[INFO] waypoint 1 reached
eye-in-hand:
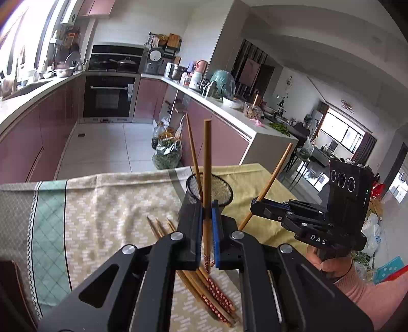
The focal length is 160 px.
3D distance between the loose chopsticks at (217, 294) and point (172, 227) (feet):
0.5
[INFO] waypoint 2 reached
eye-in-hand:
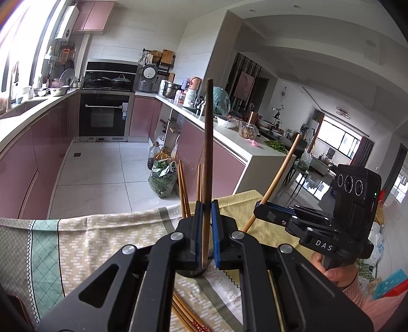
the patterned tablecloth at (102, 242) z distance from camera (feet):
0.8
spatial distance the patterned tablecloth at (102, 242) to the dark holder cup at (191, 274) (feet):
0.7
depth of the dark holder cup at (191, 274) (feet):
0.8
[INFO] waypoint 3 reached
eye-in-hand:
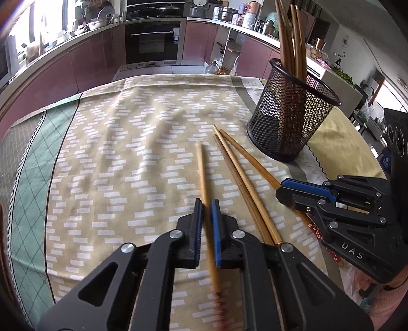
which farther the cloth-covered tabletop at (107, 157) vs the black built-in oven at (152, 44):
black built-in oven
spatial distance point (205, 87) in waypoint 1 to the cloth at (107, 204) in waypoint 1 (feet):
4.6
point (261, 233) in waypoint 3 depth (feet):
0.4
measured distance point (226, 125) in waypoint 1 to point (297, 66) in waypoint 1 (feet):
13.4
